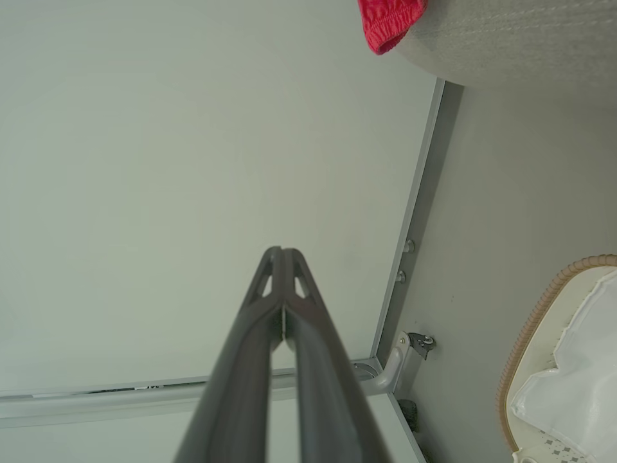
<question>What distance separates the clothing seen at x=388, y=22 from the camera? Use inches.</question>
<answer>9.7</answer>
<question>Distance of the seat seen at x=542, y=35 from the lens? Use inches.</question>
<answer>7.1</answer>
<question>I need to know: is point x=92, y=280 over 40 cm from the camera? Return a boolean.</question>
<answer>true</answer>
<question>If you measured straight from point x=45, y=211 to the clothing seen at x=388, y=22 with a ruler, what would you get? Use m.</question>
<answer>0.679</answer>
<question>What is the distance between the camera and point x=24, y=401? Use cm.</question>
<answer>70.3</answer>
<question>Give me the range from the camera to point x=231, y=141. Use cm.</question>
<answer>61.1</answer>
